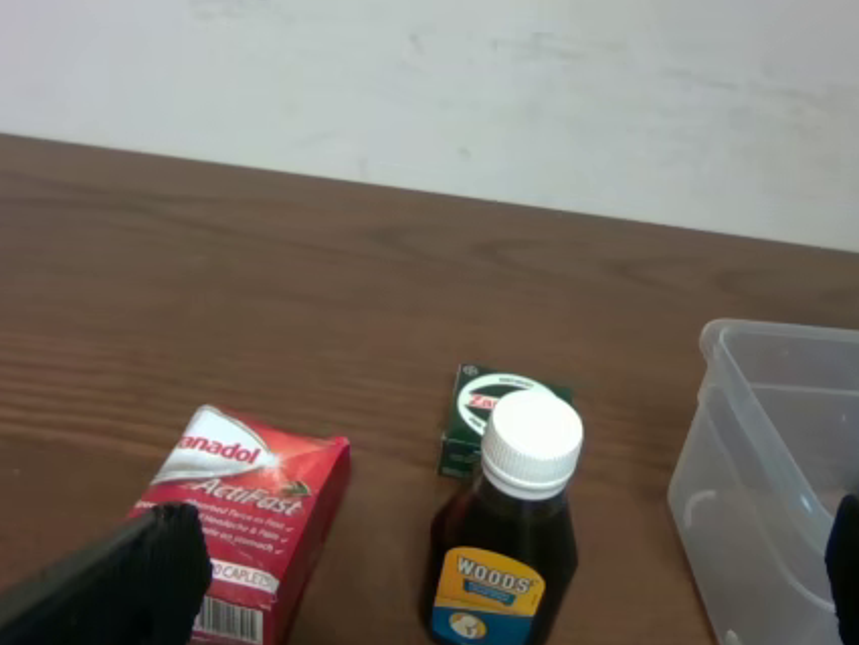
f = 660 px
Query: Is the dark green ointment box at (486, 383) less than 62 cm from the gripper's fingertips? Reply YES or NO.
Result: YES
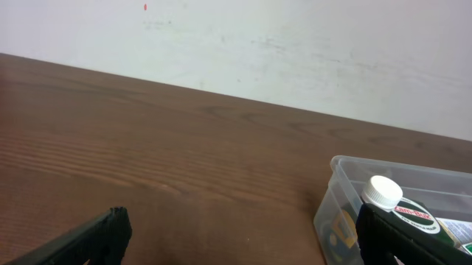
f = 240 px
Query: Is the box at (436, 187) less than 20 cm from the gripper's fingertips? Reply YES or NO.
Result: NO
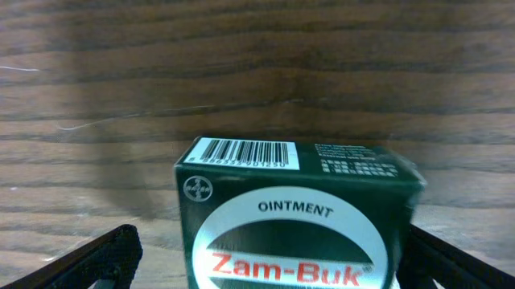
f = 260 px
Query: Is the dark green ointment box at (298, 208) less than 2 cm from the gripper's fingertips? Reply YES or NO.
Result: NO
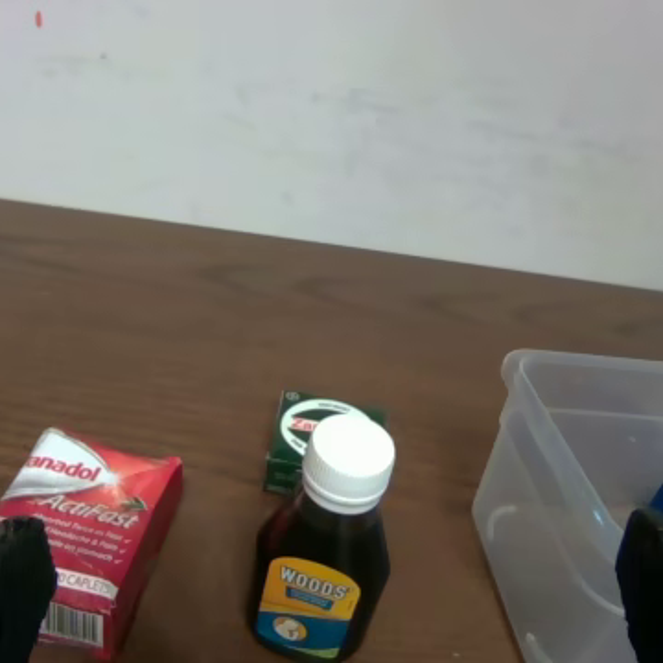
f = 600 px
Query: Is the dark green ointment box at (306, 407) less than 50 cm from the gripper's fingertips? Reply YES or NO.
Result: YES
